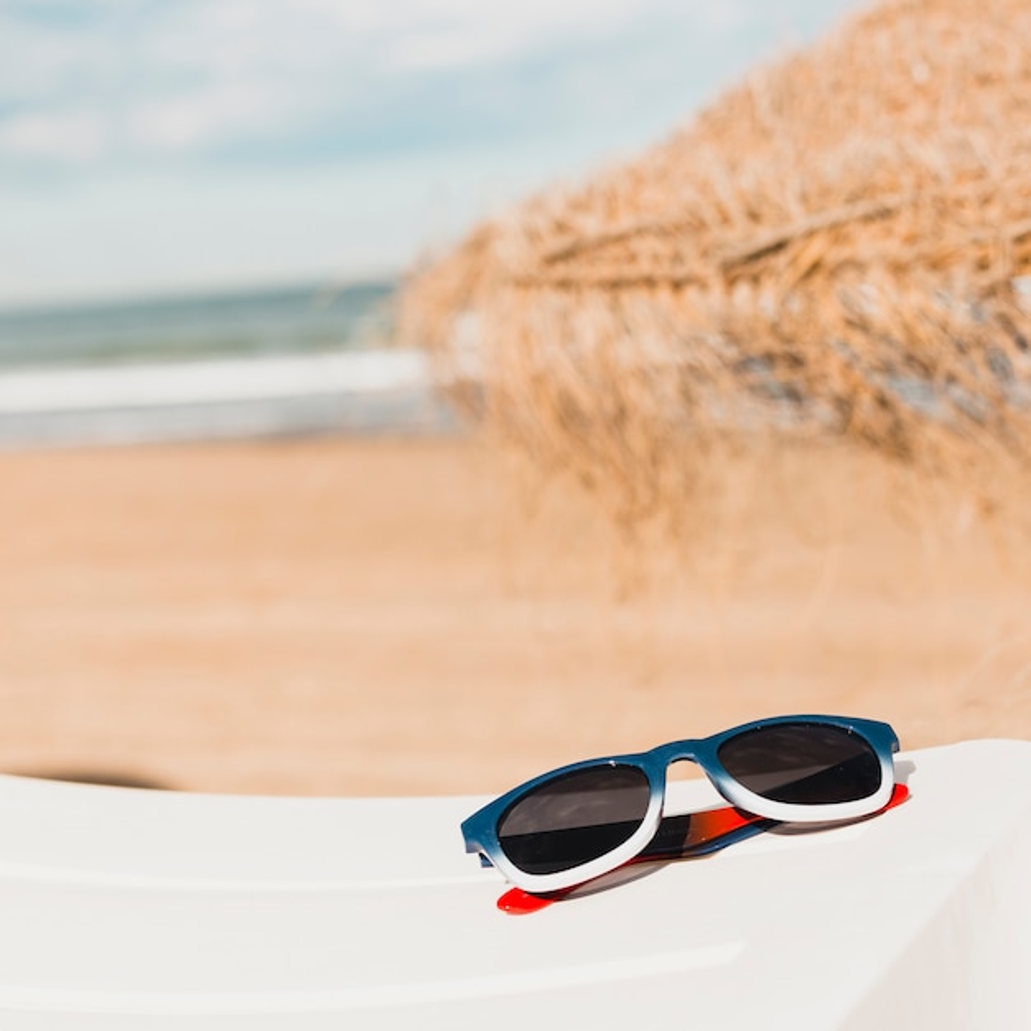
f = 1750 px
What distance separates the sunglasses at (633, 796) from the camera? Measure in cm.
55.4 centimetres
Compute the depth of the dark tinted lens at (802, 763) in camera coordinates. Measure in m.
0.565 metres
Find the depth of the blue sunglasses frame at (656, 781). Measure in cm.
55.3 centimetres
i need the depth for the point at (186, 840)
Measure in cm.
60.5 centimetres
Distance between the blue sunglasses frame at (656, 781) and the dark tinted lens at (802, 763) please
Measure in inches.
2.0 inches
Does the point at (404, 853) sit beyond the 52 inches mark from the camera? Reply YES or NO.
NO
